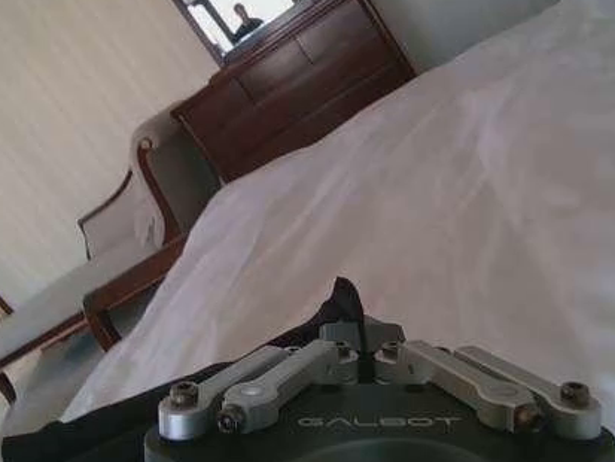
- foreground pick, pixel x=27, y=340 vs pixel x=413, y=140: pixel x=413, y=140
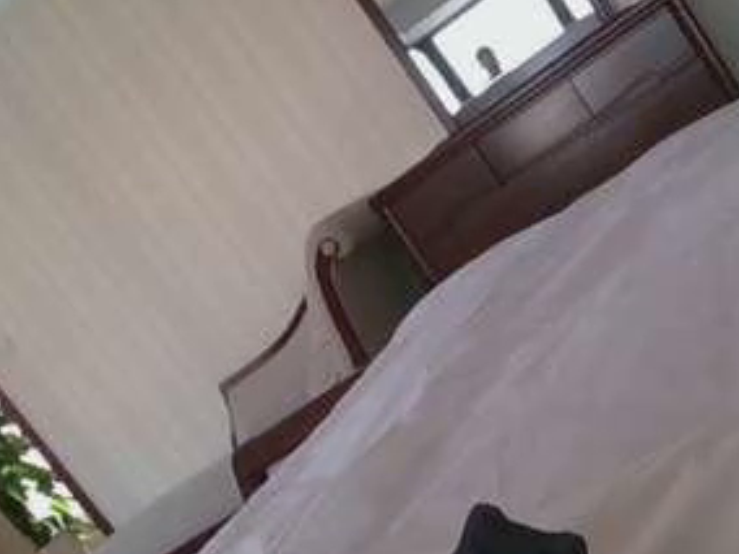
- foreground pick, pixel x=511, y=284 vs pixel x=225, y=162: pixel x=511, y=284
